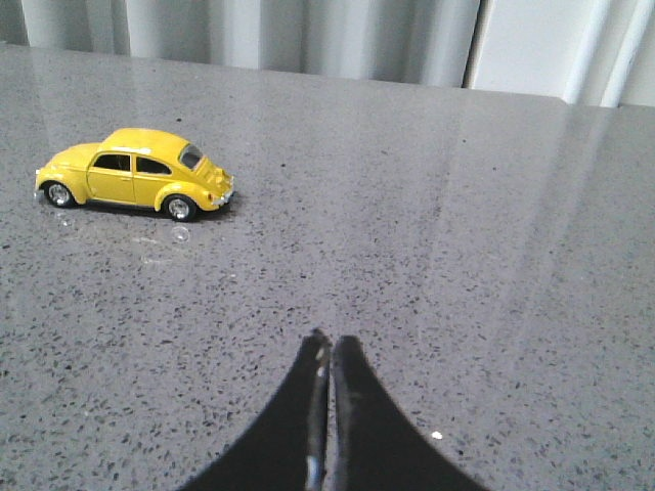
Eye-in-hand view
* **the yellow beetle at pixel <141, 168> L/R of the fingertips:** left
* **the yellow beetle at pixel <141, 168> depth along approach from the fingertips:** 7.0in
